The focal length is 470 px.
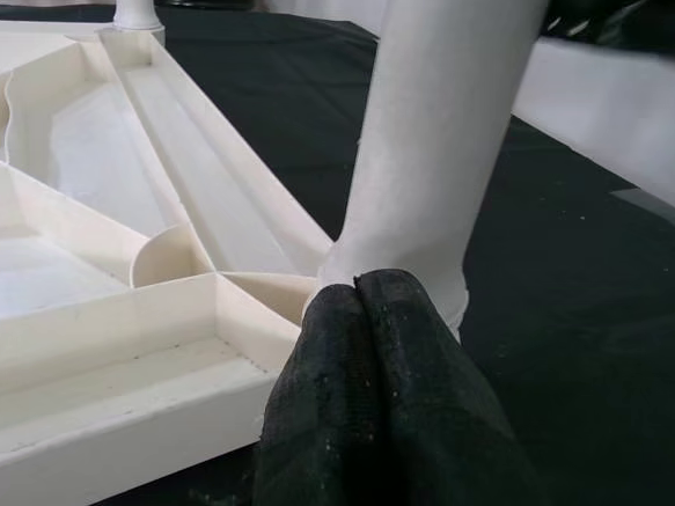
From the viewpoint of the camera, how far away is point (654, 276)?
28.8 centimetres

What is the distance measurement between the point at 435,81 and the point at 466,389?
0.074 m

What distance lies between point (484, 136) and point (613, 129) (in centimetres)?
42.4

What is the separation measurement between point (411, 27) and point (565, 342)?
180 mm

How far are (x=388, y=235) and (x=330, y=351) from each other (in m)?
0.064

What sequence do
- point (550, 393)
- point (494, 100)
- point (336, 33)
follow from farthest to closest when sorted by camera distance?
point (336, 33) > point (550, 393) > point (494, 100)

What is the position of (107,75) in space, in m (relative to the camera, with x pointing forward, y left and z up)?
(0.388, 0.192, 0.148)

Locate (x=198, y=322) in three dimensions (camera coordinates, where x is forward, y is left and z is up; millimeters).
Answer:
(171, 51, -25)

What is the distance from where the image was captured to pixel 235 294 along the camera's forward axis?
0.530ft

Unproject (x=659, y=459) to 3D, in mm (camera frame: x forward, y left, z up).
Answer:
(183, -122, -78)

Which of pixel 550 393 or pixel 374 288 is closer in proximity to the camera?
pixel 374 288

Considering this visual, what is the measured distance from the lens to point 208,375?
0.164 m

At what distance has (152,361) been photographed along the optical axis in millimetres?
167

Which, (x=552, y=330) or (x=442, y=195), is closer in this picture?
(x=442, y=195)

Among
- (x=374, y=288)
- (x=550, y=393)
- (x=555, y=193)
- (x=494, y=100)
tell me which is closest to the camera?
(x=374, y=288)

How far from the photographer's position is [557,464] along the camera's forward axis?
0.575 feet

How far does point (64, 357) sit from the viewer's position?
15.3 cm

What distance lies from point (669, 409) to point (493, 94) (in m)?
0.172

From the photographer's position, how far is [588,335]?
23.6 cm

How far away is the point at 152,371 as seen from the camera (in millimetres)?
164

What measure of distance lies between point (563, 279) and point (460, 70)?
0.660 feet

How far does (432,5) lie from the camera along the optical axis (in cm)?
10.3
